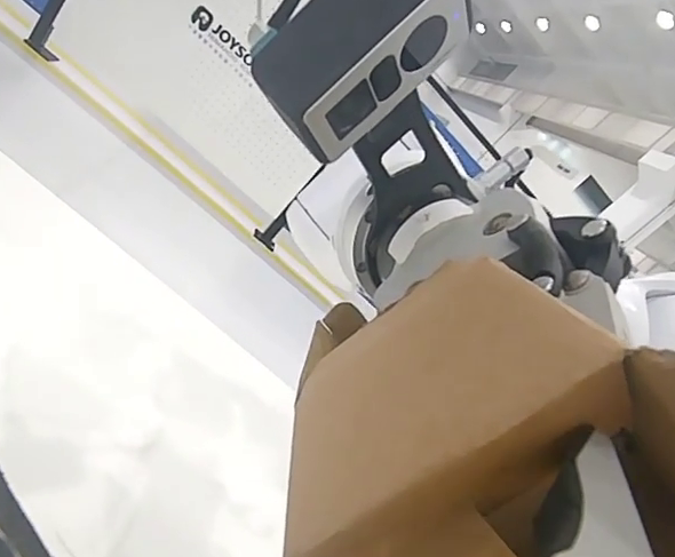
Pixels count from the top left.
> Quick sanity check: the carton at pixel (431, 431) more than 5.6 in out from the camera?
no
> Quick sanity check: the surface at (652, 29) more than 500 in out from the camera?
no
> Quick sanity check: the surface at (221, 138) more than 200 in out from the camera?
no
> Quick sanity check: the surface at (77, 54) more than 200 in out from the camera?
no
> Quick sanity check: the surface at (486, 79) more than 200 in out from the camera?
yes
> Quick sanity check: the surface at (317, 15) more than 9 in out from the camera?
no
